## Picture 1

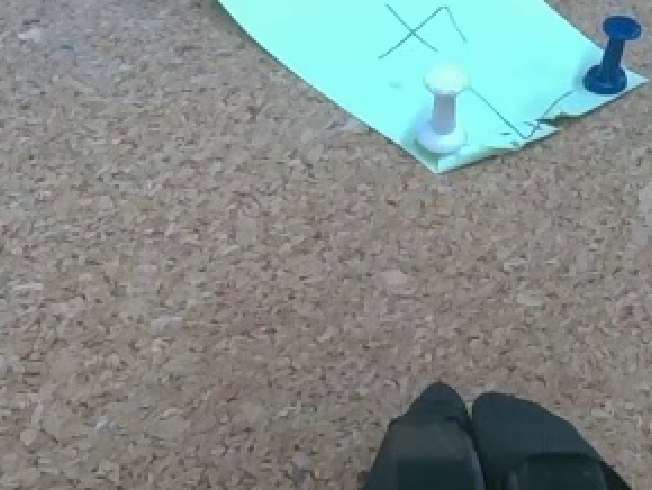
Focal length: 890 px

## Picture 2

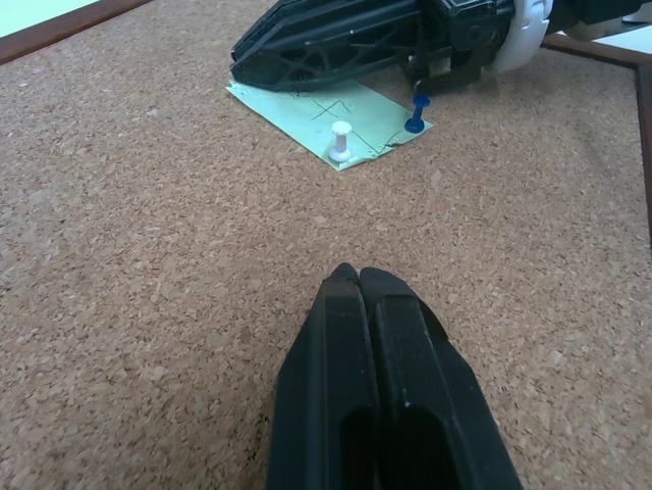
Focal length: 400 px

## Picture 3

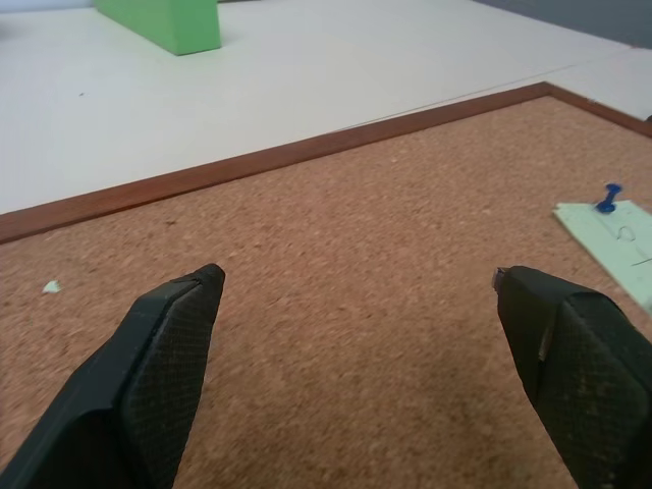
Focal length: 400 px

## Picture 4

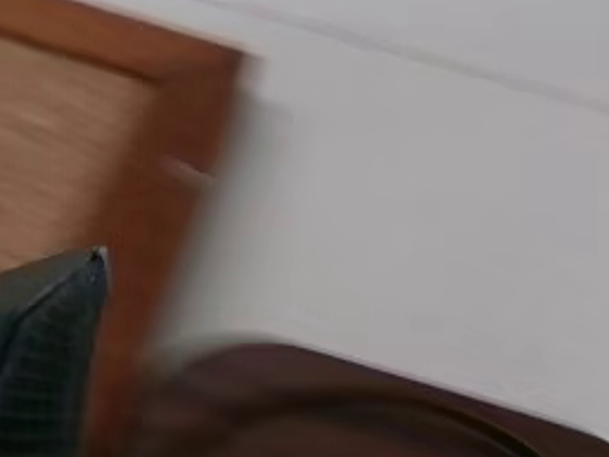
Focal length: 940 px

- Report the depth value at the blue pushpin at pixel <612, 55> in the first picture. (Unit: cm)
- The depth of the blue pushpin at pixel <612, 55> in the first picture is 16 centimetres.
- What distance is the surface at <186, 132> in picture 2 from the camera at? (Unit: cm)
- The z-distance from the camera to the surface at <186, 132> in picture 2 is 15 centimetres.
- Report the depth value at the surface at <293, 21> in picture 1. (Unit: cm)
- The estimated depth of the surface at <293, 21> in picture 1 from the camera is 17 centimetres.
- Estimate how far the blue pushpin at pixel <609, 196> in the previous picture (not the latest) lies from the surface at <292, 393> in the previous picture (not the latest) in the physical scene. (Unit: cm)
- The segment joining the surface at <292, 393> in the previous picture (not the latest) and the blue pushpin at pixel <609, 196> in the previous picture (not the latest) has a length of 17 centimetres.
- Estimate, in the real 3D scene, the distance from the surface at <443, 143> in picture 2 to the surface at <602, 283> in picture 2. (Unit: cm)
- Taking depth into account, the surface at <443, 143> in picture 2 and the surface at <602, 283> in picture 2 are 7 centimetres apart.
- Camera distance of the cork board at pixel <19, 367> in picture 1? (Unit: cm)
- Looking through the camera, the cork board at pixel <19, 367> in picture 1 is about 11 centimetres away.
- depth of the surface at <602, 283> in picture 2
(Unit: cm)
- Looking through the camera, the surface at <602, 283> in picture 2 is about 11 centimetres away.
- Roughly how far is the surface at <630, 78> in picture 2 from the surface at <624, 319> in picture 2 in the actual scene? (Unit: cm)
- The estimated distance from the surface at <624, 319> in picture 2 to the surface at <630, 78> in picture 2 is 16 centimetres.
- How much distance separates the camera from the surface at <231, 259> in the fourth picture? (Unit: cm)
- Looking through the camera, the surface at <231, 259> in the fourth picture is about 17 centimetres away.
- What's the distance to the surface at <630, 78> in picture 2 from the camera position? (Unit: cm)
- The camera sees the surface at <630, 78> in picture 2 at a depth of 20 centimetres.
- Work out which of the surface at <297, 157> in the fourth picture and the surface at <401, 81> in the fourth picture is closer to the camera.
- Of the two, the surface at <297, 157> in the fourth picture and the surface at <401, 81> in the fourth picture, the one nearest the camera is the surface at <297, 157> in the fourth picture.
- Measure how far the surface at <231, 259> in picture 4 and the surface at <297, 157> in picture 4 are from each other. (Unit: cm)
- As the crow flies, the surface at <231, 259> in picture 4 to the surface at <297, 157> in picture 4 is 4 centimetres.
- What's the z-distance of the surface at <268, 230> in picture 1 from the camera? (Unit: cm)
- The distance from the camera to the surface at <268, 230> in picture 1 is 13 centimetres.
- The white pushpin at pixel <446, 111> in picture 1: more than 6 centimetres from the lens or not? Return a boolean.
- True
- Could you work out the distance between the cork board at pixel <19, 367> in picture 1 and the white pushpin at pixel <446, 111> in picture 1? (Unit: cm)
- Measured in 3D, the distance from the cork board at pixel <19, 367> in picture 1 to the white pushpin at pixel <446, 111> in picture 1 is 7 centimetres.
